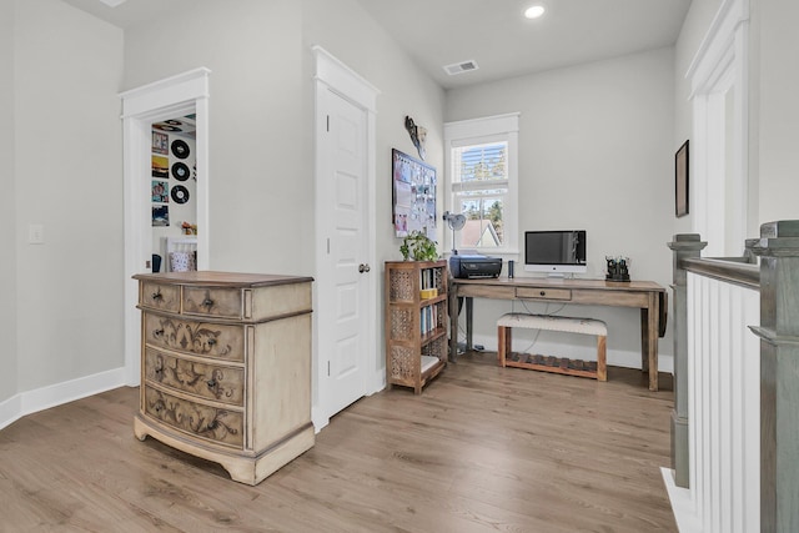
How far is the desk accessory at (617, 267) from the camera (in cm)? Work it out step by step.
Edge pixels: (618, 256), (618, 281)
Real size ≈ 21.9 cm
Size in the image = 281 - 256 = 25 px
Focal length ≈ 410 px
Distance = focal length × real size / size in the image = 410 × 21.9 / 25 = 359.2 cm
